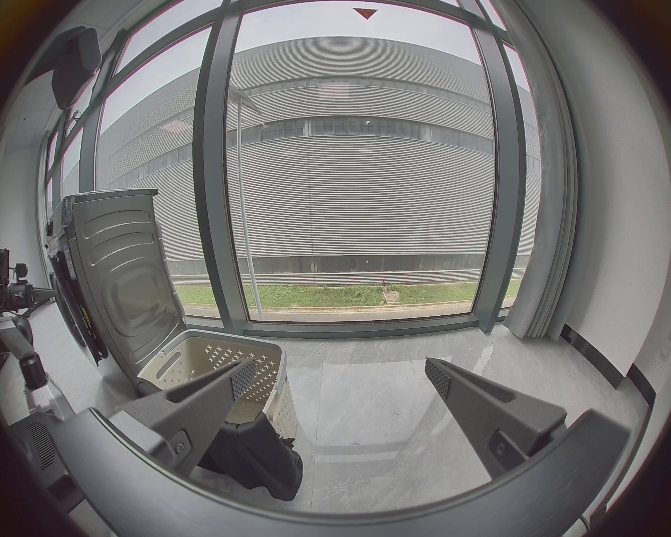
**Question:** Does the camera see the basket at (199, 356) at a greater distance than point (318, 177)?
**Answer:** no

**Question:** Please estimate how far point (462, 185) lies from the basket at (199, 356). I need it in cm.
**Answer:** approx. 134 cm

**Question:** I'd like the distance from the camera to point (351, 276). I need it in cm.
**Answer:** approx. 92 cm

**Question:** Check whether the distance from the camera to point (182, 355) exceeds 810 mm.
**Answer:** no

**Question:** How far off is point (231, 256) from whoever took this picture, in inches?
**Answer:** approx. 33 in

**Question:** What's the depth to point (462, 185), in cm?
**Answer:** approx. 76 cm

